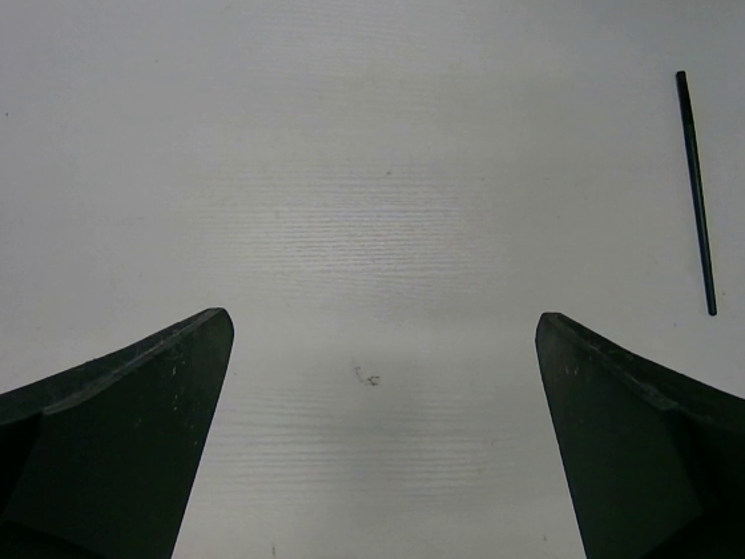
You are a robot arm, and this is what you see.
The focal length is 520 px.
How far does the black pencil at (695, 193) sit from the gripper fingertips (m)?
approx. 0.278m
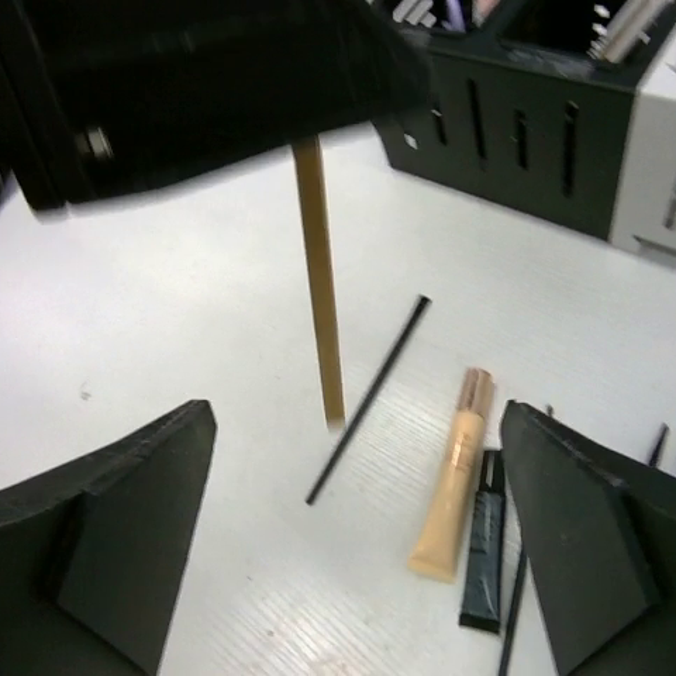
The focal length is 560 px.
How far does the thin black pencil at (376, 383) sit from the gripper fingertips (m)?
approx. 0.229m
